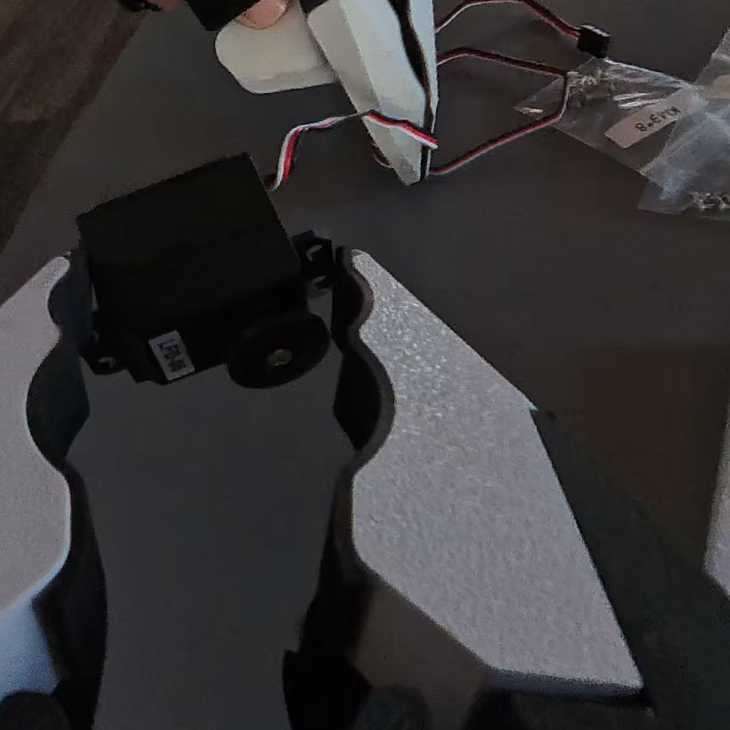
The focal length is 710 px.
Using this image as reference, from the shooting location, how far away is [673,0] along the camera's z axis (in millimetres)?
282

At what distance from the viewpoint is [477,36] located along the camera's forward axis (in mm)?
289

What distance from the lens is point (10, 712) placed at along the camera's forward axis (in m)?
0.057

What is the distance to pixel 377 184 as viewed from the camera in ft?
0.819
